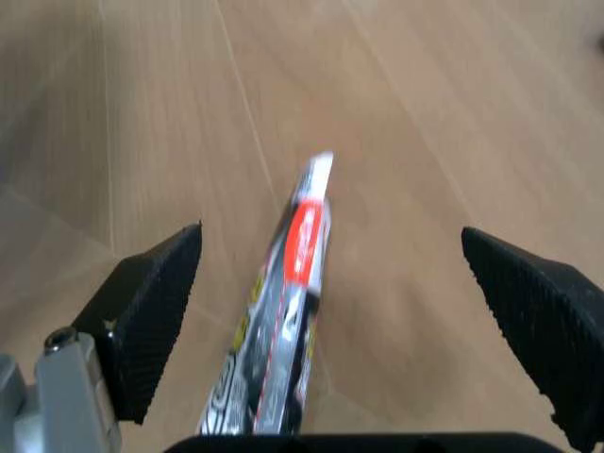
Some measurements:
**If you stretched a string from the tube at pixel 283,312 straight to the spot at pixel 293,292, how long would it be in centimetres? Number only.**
1.0

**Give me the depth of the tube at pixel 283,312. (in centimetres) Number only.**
16.2

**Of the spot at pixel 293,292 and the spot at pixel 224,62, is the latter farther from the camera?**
Yes.

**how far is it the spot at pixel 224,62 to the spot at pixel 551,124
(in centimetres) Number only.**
30.3

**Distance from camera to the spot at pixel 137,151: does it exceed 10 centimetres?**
Yes.

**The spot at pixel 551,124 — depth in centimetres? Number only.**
25.0

